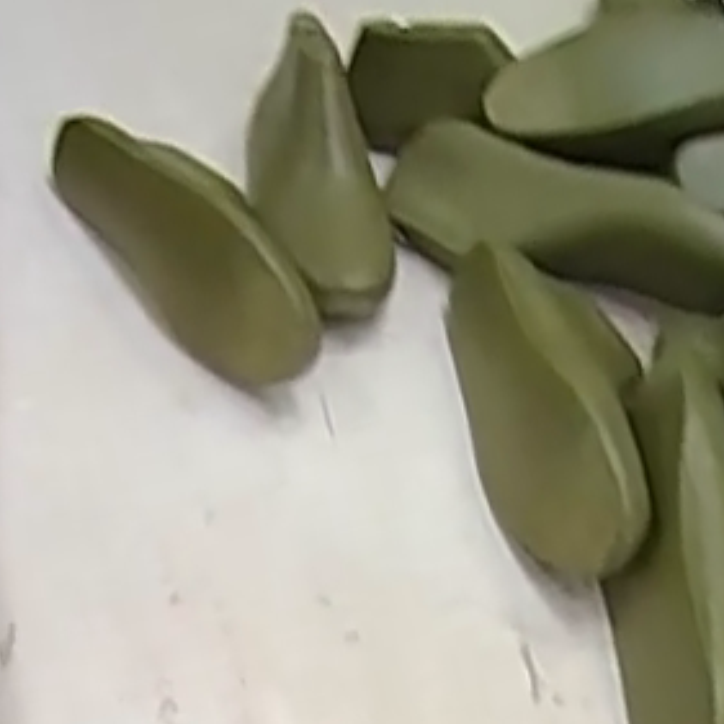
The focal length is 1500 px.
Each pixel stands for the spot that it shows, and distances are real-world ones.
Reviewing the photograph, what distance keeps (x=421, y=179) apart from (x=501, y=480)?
0.245 metres

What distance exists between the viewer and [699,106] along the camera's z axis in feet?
3.034

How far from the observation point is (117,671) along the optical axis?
0.654m

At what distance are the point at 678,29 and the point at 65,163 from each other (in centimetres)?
38.6

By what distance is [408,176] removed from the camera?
0.953 m

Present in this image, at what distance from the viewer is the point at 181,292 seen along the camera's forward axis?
2.714ft

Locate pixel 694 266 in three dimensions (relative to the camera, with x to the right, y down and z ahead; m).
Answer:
(0.193, -0.055, 0.888)

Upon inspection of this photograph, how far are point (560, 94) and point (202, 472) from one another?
13.90 inches

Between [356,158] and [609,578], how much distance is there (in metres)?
0.355

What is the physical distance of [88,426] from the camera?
2.559ft

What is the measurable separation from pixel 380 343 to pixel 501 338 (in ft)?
0.247

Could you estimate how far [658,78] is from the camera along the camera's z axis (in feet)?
3.039

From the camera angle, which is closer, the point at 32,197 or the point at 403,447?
the point at 403,447

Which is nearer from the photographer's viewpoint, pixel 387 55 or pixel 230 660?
pixel 230 660

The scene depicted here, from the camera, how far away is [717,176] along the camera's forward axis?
3.096 feet

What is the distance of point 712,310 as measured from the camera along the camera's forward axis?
0.909 metres

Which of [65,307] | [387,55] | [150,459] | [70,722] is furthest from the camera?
[387,55]

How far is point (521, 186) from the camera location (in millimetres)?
931

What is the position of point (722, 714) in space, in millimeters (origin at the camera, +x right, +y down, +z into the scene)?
(152, 149, 636)

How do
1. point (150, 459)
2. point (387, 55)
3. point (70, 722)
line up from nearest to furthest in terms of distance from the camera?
point (70, 722) < point (150, 459) < point (387, 55)

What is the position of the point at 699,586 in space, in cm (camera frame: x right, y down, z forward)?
(15.0, 10.0, 67.2)

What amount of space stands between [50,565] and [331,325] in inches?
8.99

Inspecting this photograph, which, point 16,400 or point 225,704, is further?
point 16,400
